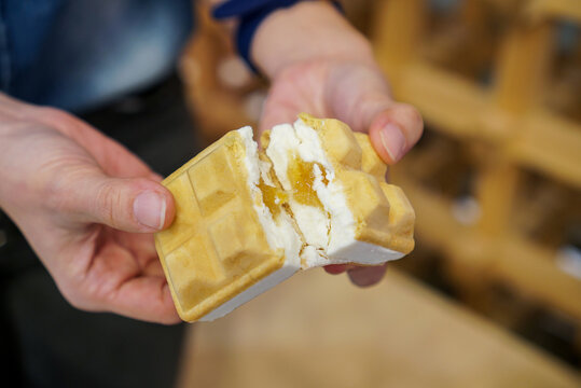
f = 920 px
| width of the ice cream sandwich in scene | 6.9 cm |
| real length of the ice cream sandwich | 10.8 cm |
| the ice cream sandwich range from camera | 42.2 cm |
